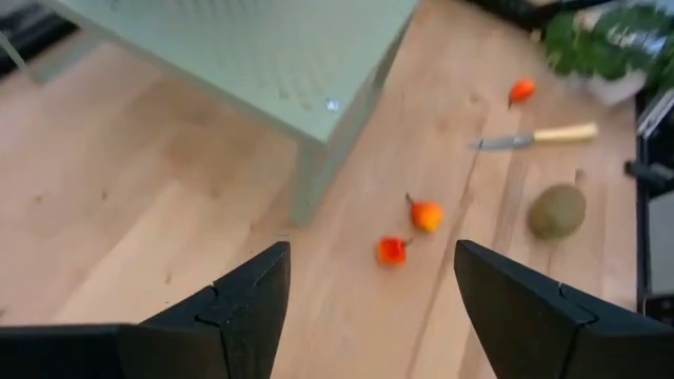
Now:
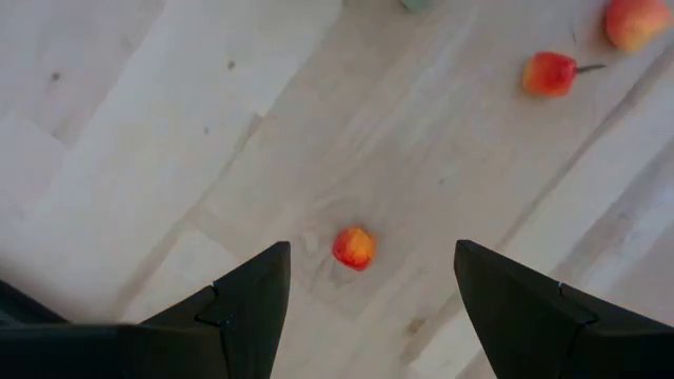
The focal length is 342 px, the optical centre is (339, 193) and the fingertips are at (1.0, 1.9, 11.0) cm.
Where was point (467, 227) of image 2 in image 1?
out of view
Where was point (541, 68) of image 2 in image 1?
[385, 246]
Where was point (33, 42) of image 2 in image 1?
out of view
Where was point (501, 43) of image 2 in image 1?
[357, 236]
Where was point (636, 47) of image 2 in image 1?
[435, 228]
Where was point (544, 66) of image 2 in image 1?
[386, 245]
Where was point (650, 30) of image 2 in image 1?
[436, 218]
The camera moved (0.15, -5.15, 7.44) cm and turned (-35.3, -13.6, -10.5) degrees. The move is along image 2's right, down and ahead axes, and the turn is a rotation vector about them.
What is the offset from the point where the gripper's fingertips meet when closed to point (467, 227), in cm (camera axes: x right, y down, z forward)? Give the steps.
Same point in image 1: out of view, so can't triangulate
Estimated depth: about 24.6 cm
Right of the camera = (x - centre x) * depth / focal length = (467 - 339) * 24.6 / 342 = 9.2 cm
Down from the camera = (y - centre y) * depth / focal length = (227 - 193) * 24.6 / 342 = 2.4 cm
Offset = (right, down, depth) - fingertips = (9.2, 2.4, 24.6) - (1.0, 1.9, 11.0) = (8.2, 0.5, 13.6) cm
Would the fingertips close on that exact spot? no
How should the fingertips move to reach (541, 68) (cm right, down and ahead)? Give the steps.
Same point in image 1: (385, 246)
Lens distortion: too large to triangulate
Estimated depth: about 21.2 cm
Right of the camera: about 12.7 cm
Down from the camera: about -7.8 cm
Offset = (right, down, depth) - fingertips = (12.7, -7.8, 21.2) - (1.0, 1.9, 11.0) = (11.7, -9.7, 10.2) cm
Would the fingertips close on that exact spot? no
